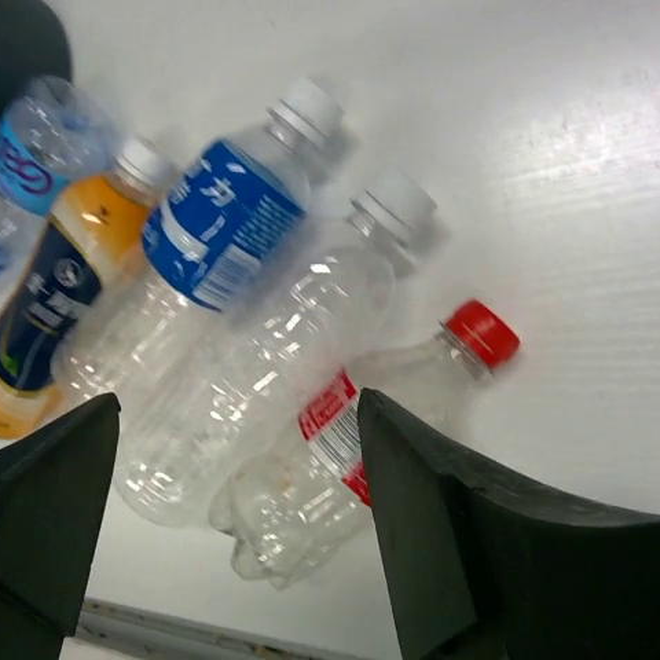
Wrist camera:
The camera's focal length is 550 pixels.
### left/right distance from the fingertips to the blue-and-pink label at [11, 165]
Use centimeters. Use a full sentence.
To be in line with the blue-and-pink label at [11, 165], the fingertips should slide 14.0 cm to the left.

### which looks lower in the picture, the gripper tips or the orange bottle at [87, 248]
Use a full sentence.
The gripper tips are lower in the picture.

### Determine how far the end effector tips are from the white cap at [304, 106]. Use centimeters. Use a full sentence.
From the fingertips, the distance to the white cap at [304, 106] comes to 16.9 cm.

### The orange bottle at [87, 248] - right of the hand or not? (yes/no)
No.

